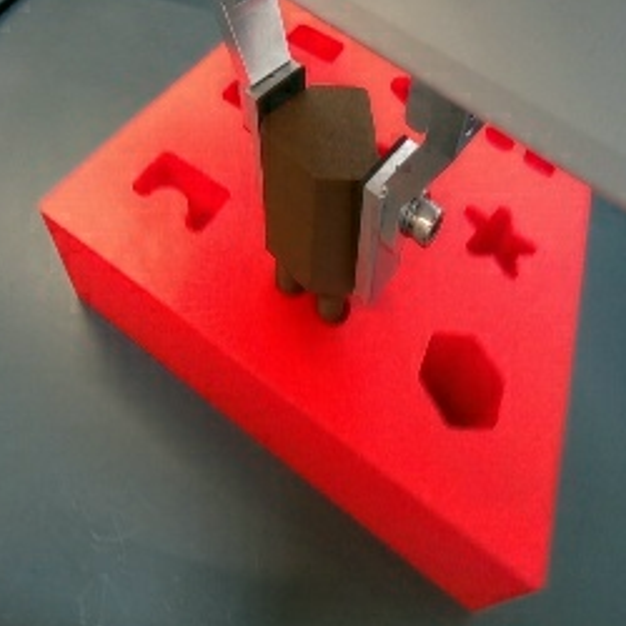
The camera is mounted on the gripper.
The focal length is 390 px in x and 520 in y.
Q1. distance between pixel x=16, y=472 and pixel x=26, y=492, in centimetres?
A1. approximately 0.9 centimetres

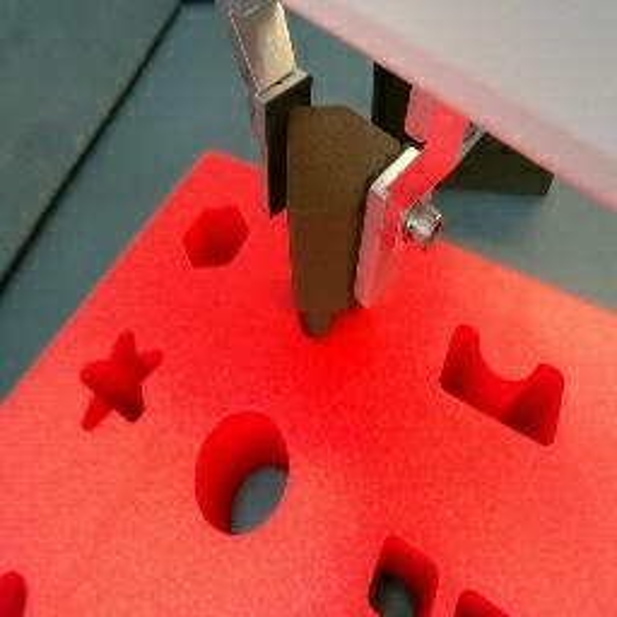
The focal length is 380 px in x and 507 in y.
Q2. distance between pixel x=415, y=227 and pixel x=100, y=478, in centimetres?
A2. approximately 12.9 centimetres

